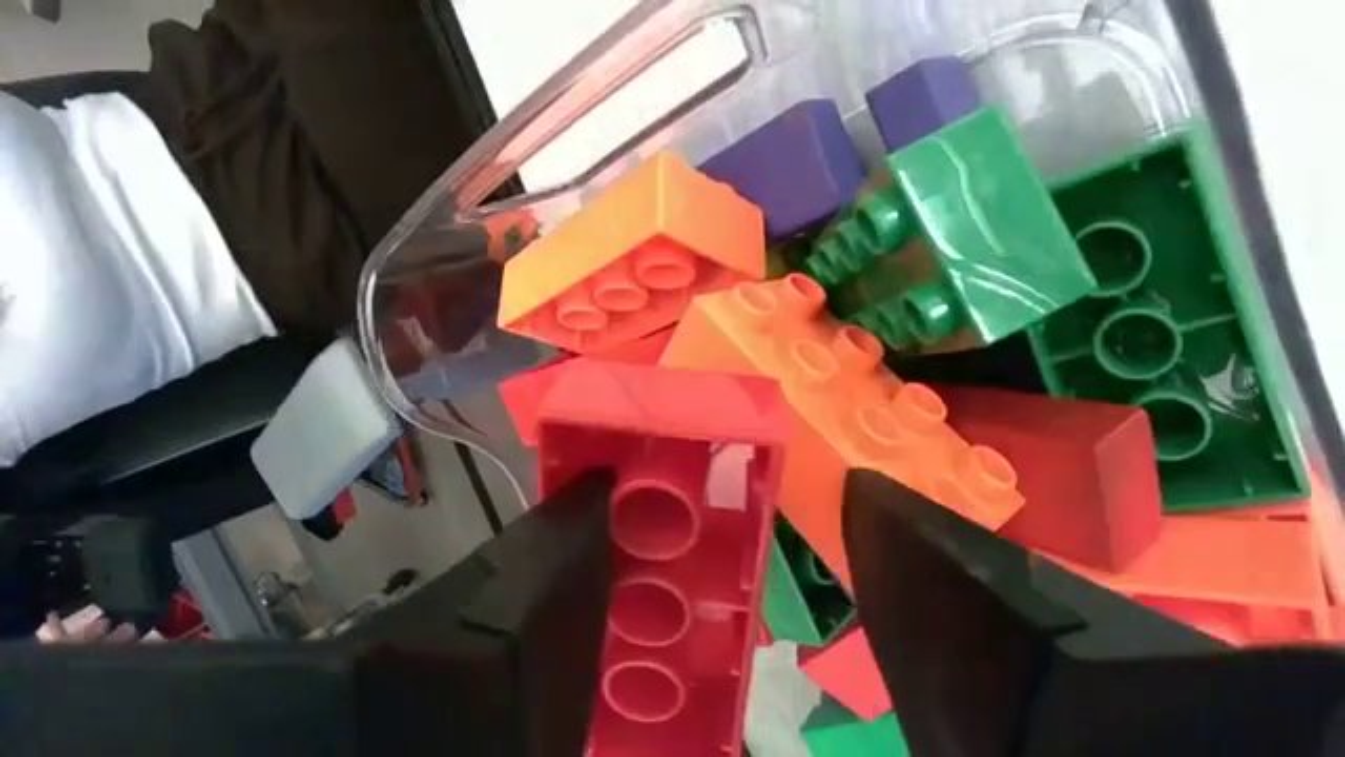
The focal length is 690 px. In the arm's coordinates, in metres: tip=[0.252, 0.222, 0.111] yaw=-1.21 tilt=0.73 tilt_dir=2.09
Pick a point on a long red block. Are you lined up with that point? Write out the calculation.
Long red block: pixel (663, 556)
Where the gripper would land, going straight down: (739, 497)
Error right in the picture ≈ 0.002 m
Error up in the picture ≈ 0.002 m
Picture right, in the arm's axes = (cos(yaw), sin(yaw)) = (cos(-1.21), sin(-1.21)) = (0.353, -0.936)
Picture up, in the arm's axes = (-sin(yaw), cos(yaw)) = (0.936, 0.353)
Move = error right × picture right + error up × picture up = 0.002 × (0.353, -0.936) + 0.002 × (0.936, 0.353) = (0.003, -0.001) m
New position = tip + move = (0.252, 0.222) + (0.003, -0.001) = (0.255, 0.221) m
Length of the move = √(0.003² + (-0.001)²) = 0.003 m
Lined up (within 0.02 m)? 0.003 < 0.02, so yes
